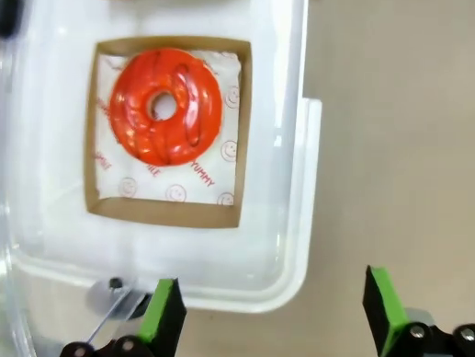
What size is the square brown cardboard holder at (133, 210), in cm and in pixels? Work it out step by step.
True size ≈ 14.8 cm
Edge pixels: (159, 223), (174, 36)
Size in pixels = √((174 − 159)² + (223 − 36)²) = 188 px
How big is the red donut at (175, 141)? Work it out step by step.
True size ≈ 9.0 cm
Edge pixels: (165, 48), (165, 165)
Size in pixels = 165 − 48 = 117 px
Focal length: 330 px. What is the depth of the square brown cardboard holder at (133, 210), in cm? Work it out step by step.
Distance from the camera = focal length × true size ÷ size in pixels = 330 × 14.8 ÷ 188 = 26.0 cm
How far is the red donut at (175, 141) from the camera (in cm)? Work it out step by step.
Distance from the camera = focal length × true size ÷ size in pixels = 330 × 9.0 ÷ 117 = 25.4 cm
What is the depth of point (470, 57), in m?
0.257
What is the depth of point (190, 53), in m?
0.248
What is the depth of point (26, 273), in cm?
30.9
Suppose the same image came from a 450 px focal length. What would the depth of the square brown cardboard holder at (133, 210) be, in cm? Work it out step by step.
Distance from the camera = focal length × true size ÷ size in pixels = 450 × 14.8 ÷ 188 = 35.4 cm
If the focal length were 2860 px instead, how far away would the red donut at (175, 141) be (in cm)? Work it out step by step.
Distance from the camera = focal length × true size ÷ size in pixels = 2860 × 9.0 ÷ 117 = 220.0 cm
